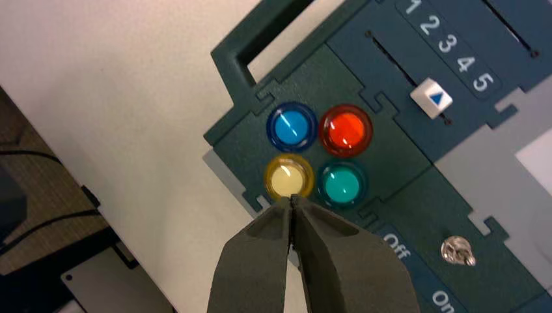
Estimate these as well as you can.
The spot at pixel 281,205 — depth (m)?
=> ~0.120m
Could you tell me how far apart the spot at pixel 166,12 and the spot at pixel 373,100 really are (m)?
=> ~0.227m
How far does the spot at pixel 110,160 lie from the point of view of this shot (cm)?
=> ~30.2cm
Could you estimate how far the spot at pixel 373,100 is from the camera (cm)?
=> ~17.0cm
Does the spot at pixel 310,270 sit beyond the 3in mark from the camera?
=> yes
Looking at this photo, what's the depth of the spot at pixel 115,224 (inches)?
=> ~12.1in
